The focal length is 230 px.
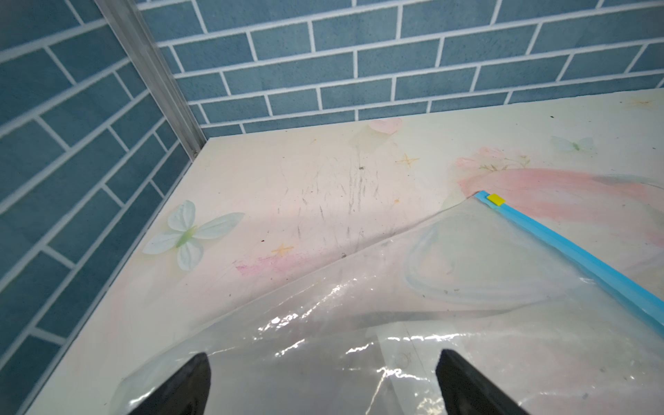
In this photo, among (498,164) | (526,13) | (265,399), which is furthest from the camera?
(526,13)

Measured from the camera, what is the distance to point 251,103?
1.351ft

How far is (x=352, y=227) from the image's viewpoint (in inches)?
9.86

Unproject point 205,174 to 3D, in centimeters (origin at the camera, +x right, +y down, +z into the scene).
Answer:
(-18.2, -7.5, 35.7)

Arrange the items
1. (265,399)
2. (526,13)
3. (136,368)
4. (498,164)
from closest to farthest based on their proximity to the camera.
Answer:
(265,399)
(136,368)
(498,164)
(526,13)

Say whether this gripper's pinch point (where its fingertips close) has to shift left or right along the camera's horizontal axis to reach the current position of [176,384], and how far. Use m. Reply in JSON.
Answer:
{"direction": "left", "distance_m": 0.043}

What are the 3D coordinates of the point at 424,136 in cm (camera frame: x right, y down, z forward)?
(14.7, -12.2, 33.7)

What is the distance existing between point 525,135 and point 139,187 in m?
0.56

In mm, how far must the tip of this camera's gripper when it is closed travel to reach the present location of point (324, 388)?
86

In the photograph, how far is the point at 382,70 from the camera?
1.195 ft

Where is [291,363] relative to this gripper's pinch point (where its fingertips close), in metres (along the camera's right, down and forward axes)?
(-0.023, 0.045, 0.080)

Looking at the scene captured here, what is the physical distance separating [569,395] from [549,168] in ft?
0.75

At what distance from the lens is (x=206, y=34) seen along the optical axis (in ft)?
1.12

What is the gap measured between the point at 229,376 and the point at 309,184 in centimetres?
21.0

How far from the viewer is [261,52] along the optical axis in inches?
13.99

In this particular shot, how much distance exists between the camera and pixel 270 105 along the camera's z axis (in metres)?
0.41

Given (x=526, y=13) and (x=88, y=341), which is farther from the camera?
(x=526, y=13)

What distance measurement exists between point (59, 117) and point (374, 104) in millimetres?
424

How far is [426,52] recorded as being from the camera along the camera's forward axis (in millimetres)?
344

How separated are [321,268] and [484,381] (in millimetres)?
163

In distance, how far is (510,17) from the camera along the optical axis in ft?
1.02

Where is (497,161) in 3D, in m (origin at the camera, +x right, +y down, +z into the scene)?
(0.213, -0.073, 0.283)

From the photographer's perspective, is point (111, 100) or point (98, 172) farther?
point (111, 100)

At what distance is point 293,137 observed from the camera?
387mm

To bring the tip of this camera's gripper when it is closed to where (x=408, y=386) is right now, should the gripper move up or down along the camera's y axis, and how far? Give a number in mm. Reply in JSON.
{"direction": "down", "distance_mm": 49}

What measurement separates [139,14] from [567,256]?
572mm
